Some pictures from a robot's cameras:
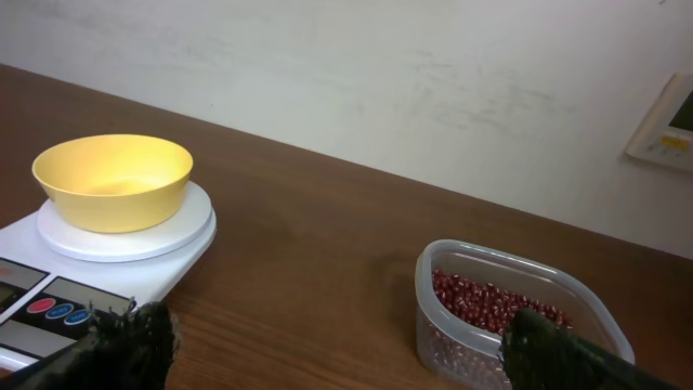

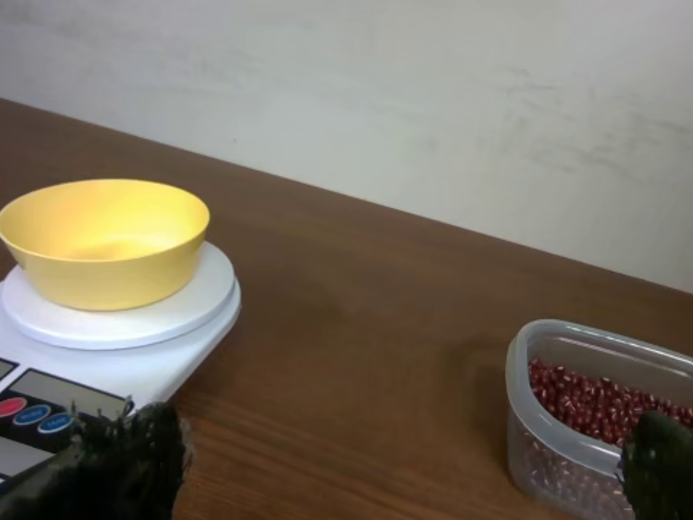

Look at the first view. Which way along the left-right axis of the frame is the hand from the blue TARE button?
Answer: right
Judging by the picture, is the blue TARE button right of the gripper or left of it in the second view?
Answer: left
